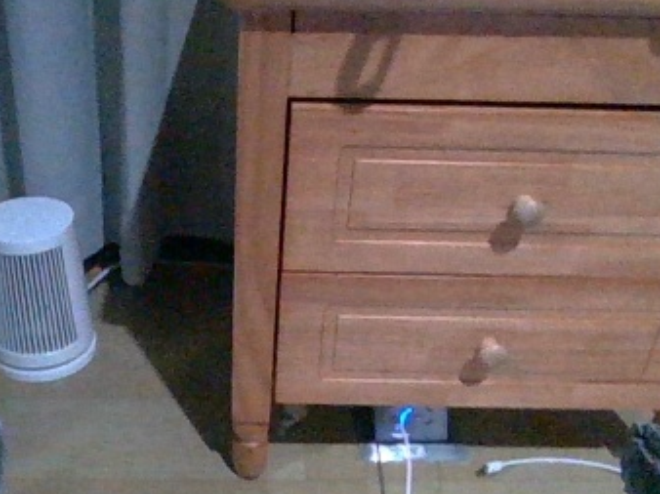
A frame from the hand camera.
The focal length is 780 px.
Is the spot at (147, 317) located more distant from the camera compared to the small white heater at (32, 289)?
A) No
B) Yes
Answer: B
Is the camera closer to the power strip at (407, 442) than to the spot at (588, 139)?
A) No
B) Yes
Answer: A
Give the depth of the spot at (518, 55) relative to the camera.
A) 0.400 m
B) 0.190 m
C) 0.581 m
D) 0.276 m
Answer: C
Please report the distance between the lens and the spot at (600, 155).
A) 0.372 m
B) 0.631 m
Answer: B
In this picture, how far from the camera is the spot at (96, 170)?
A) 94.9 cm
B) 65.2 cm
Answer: A
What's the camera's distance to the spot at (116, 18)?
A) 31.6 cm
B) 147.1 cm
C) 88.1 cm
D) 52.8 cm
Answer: C
